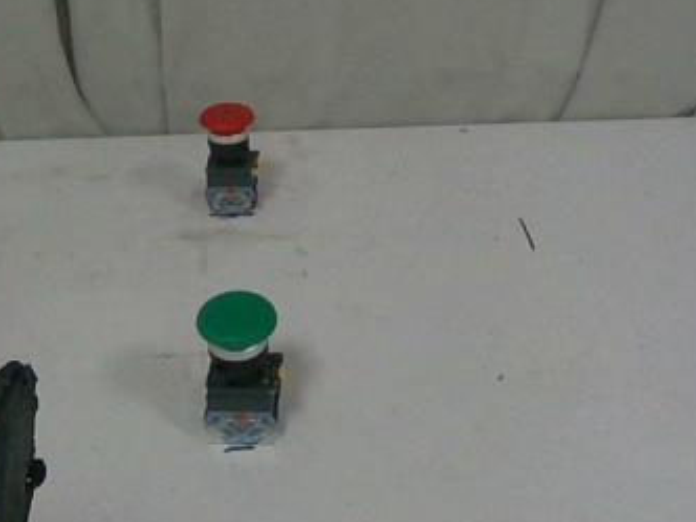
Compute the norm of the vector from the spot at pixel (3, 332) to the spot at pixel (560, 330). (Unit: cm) Approx. 33.4 centimetres.
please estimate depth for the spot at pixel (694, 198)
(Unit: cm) Approx. 63.1 centimetres.
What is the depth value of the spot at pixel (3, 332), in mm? Approx. 497 millimetres.
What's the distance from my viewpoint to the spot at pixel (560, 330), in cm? Approx. 50.9 centimetres.
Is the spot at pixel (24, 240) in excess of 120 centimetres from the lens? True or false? False.
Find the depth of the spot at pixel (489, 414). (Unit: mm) Approx. 455 millimetres.
